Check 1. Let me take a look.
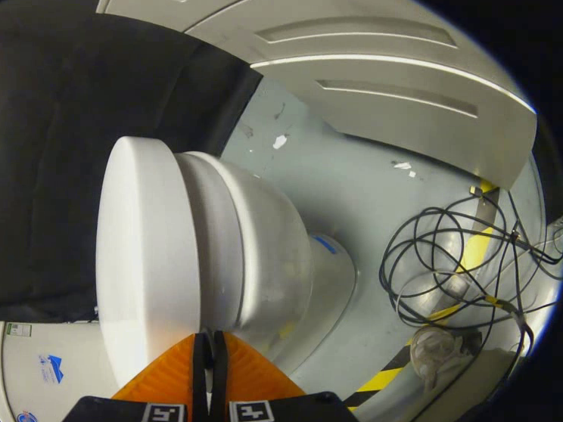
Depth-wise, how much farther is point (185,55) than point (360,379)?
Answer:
~11.1 inches
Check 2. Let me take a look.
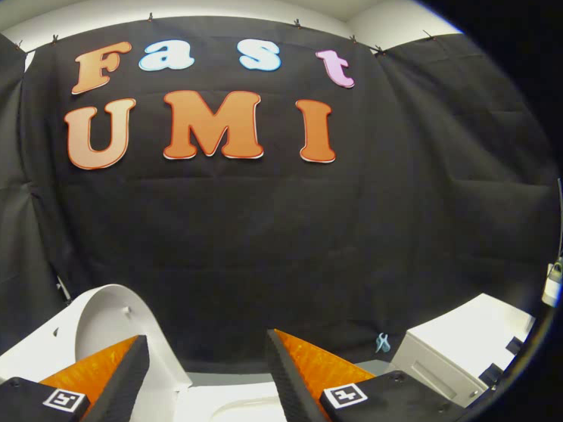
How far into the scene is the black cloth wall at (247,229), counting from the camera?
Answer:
~38.6 inches
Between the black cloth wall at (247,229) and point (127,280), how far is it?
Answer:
~23.1 inches
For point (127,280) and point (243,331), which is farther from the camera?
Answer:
Point (243,331)
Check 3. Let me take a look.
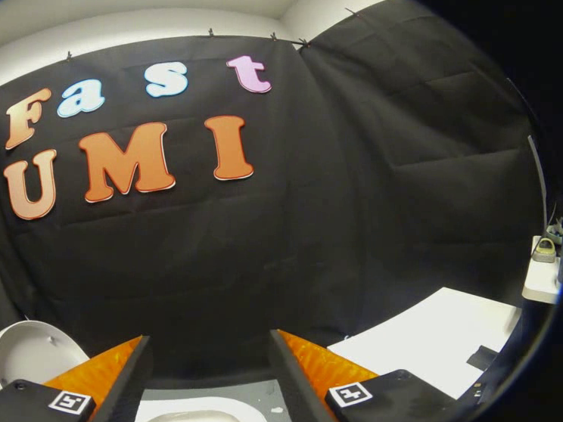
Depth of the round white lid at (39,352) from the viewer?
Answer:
~10.4 inches
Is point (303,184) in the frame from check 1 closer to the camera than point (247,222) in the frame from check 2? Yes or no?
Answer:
Yes
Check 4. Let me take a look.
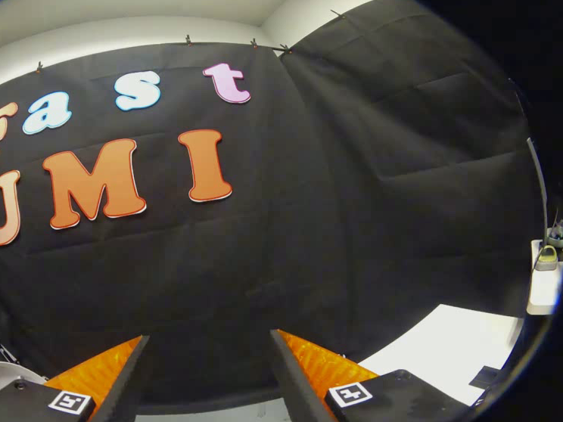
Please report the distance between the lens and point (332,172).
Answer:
~47.2 inches
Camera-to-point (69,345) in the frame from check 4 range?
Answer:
~23.4 inches
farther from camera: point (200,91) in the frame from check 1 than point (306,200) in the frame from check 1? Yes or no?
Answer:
Yes
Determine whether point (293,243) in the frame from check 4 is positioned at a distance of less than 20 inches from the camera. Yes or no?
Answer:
No
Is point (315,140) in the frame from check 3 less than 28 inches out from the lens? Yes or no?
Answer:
No
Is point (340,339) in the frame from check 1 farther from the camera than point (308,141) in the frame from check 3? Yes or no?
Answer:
No
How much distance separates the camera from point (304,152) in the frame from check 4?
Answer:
~46.7 inches
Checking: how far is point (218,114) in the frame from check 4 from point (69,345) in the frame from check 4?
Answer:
~54.1 inches
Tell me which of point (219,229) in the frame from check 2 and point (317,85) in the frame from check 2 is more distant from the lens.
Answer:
Point (317,85) in the frame from check 2
